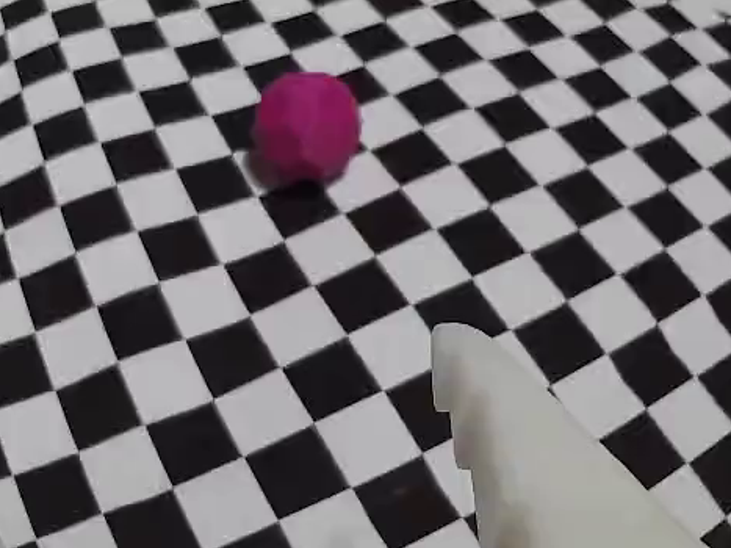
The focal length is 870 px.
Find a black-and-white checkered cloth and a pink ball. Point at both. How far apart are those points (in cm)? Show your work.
Black-and-white checkered cloth: pixel (190, 343), depth: about 23.0 cm
Pink ball: pixel (307, 124), depth: about 25.0 cm
Offset across the image: about 6.9 cm
Depth offset = 25.0 - 23.0 = 2.0 cm
Distance = sqrt(offset across the image^2 + depth offset^2) = sqrt(6.9^2 + 2.0^2) = 7.2 cm
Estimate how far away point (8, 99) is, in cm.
28.9
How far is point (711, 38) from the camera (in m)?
0.327
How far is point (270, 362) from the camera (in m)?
0.227
